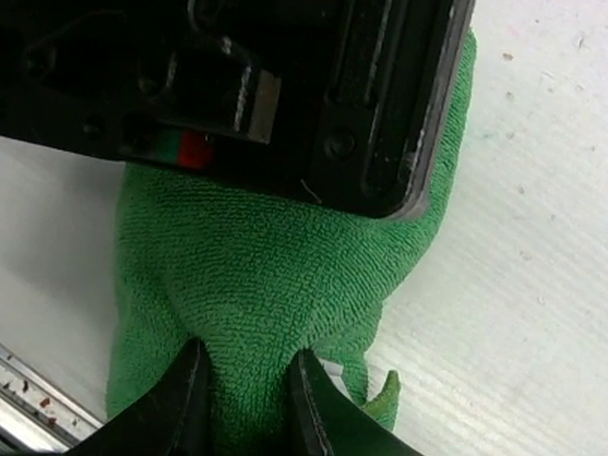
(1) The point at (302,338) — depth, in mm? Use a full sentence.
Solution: Seen from the camera, the point at (302,338) lies at a depth of 131 mm.
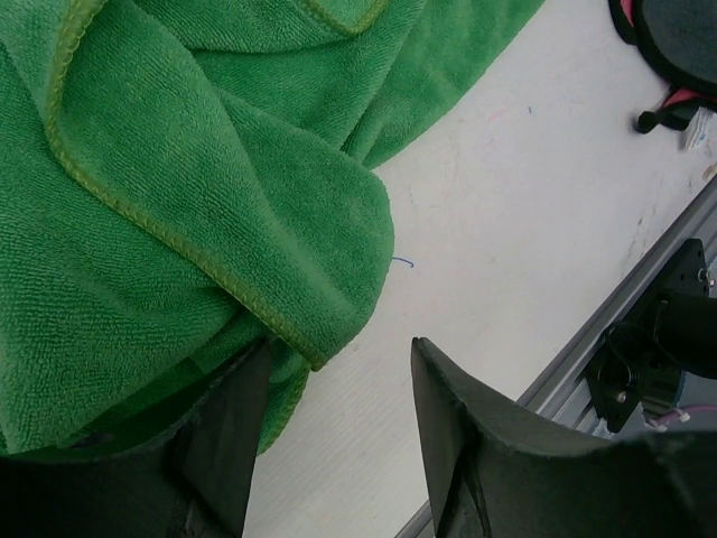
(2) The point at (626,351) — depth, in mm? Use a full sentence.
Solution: Seen from the camera, the point at (626,351) lies at a depth of 339 mm.
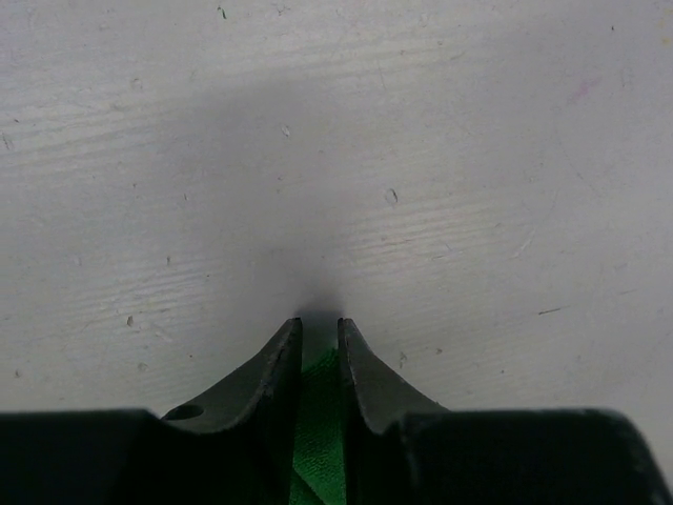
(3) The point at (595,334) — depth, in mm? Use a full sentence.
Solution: Seen from the camera, the point at (595,334) lies at a depth of 172 mm.
